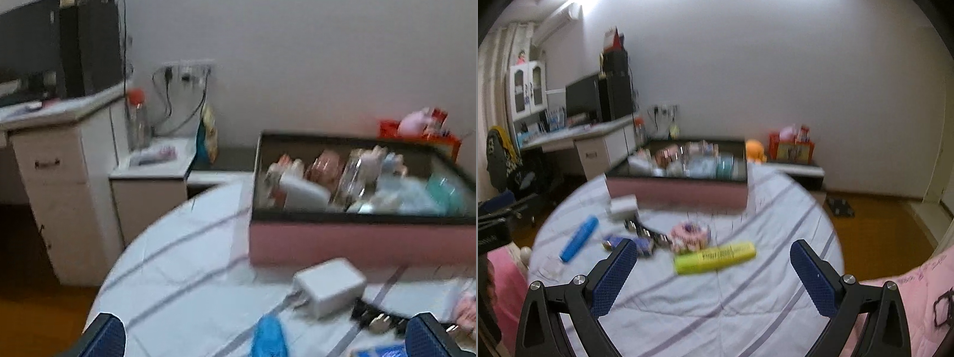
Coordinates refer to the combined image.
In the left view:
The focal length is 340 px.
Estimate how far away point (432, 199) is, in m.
0.361
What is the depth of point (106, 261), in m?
1.173
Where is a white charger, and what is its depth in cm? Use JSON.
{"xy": [328, 287], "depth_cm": 26.0}
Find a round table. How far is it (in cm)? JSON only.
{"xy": [171, 252], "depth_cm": 32.2}
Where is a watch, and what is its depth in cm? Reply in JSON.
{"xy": [374, 317], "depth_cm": 24.4}
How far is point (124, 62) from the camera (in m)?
1.249
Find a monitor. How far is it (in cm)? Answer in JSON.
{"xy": [20, 42], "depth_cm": 105.3}
